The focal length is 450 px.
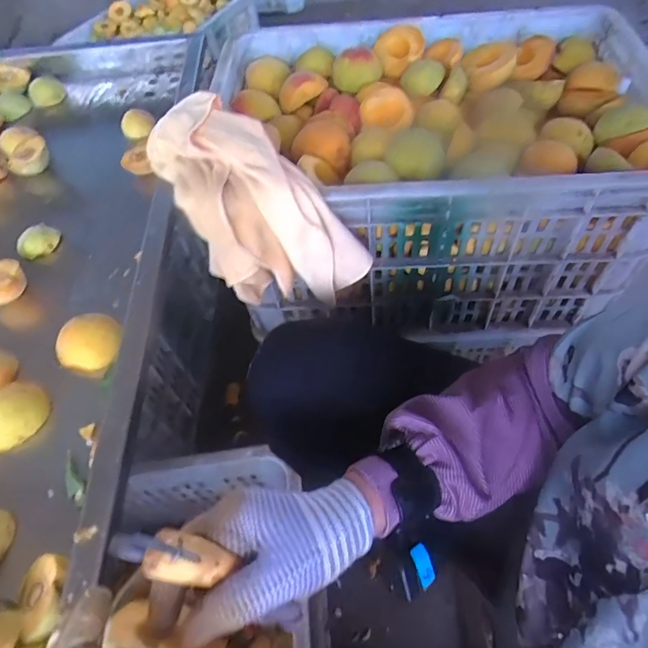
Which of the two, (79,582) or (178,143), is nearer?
(79,582)

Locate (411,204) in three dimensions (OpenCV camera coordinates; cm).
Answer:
(8.8, -11.9, 44.2)

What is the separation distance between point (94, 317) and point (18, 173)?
37.3 centimetres

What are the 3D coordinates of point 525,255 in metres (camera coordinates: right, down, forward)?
(0.236, -0.081, 0.514)

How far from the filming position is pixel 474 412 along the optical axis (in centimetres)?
34.4

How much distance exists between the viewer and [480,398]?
1.158ft

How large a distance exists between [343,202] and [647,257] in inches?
14.18

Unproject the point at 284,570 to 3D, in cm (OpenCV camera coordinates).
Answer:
(-2.2, 14.5, 27.6)

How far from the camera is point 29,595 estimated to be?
0.393m

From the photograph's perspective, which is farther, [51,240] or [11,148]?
[11,148]

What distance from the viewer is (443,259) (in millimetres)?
521

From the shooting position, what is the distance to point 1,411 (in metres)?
0.484

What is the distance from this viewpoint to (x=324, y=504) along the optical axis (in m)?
0.311

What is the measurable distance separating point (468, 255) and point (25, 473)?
0.522 metres

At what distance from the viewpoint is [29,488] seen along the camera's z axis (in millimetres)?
471

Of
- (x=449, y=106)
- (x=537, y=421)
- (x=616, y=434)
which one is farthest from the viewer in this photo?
(x=449, y=106)

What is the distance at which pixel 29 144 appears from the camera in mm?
727

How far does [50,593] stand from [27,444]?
171 millimetres

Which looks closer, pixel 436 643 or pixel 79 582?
pixel 79 582

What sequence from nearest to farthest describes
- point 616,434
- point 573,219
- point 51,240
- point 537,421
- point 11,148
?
1. point 616,434
2. point 537,421
3. point 573,219
4. point 51,240
5. point 11,148

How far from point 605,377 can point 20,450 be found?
21.29 inches

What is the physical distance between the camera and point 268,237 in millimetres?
446

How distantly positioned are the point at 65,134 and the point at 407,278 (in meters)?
0.749
